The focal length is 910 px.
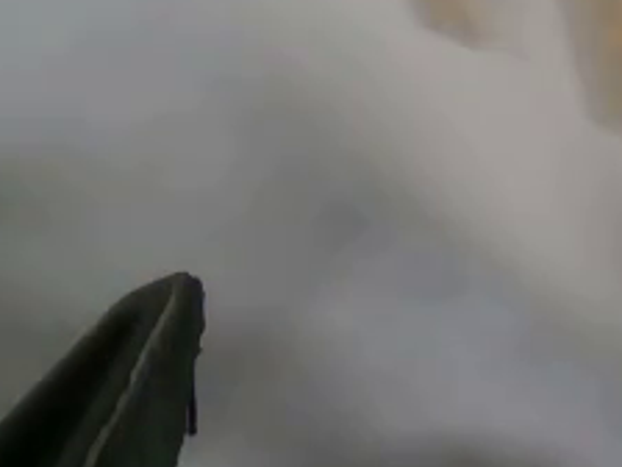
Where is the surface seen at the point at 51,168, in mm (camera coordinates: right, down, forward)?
(-183, -45, 715)

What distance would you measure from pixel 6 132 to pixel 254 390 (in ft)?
1.30

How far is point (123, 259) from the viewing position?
798 millimetres

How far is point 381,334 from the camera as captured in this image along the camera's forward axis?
923mm

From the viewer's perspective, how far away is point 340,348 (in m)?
0.94

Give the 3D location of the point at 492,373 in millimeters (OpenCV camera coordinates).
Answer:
(172, 132, 846)

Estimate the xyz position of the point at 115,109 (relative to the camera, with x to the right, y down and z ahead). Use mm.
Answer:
(-135, -86, 699)

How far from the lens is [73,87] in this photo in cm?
67.0

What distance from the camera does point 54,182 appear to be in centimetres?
72.4

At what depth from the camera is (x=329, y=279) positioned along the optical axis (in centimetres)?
95.1

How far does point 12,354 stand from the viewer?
80.2 centimetres

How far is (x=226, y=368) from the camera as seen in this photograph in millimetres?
951

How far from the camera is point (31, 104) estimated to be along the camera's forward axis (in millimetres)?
670
